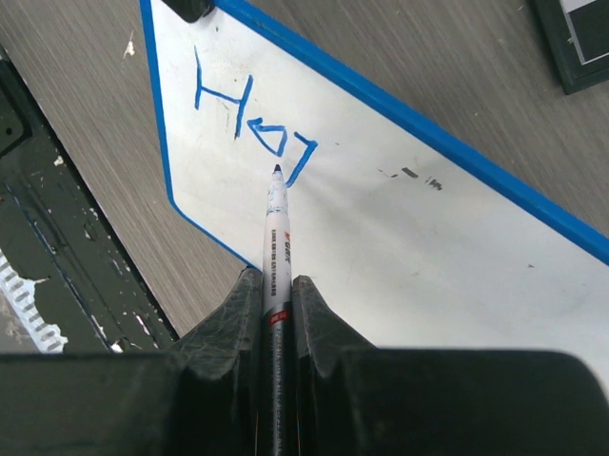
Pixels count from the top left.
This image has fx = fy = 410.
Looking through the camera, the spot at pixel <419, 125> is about 13.9 cm away.
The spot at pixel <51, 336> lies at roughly 37.5 cm from the camera.
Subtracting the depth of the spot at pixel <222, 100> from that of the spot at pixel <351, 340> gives -10.0 cm.
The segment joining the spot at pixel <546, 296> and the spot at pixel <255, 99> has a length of 14.2 cm.
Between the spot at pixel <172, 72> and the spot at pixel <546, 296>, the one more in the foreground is the spot at pixel <546, 296>.
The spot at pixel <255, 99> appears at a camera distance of 17.4 cm.
